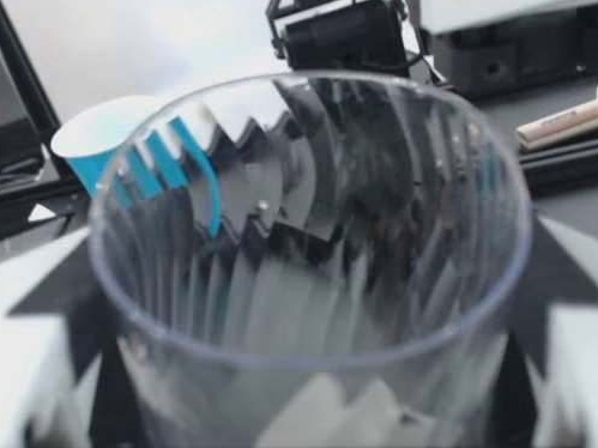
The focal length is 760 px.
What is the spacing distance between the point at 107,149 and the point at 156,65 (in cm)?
27.0

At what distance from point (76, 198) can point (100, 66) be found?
0.462 feet

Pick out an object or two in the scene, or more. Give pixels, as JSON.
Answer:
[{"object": "blue cup", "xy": [121, 134]}]

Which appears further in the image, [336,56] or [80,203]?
[80,203]

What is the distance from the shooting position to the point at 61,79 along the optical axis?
2.496ft

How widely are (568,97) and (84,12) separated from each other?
47.2cm

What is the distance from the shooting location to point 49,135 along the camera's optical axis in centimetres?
74.3

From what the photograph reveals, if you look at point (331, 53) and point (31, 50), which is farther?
point (31, 50)

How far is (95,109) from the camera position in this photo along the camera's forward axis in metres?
0.646

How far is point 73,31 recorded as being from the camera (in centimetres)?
75.7

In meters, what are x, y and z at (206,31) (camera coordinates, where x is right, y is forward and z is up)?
(-0.102, 0.840, 0.212)

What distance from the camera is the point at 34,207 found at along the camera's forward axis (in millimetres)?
776

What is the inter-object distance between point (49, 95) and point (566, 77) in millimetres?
497

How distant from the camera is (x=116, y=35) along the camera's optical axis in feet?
2.594

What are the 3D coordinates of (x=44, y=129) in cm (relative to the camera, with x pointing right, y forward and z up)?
(-24.6, 73.8, 9.1)

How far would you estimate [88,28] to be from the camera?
0.765 m

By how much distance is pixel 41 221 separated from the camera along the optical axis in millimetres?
750
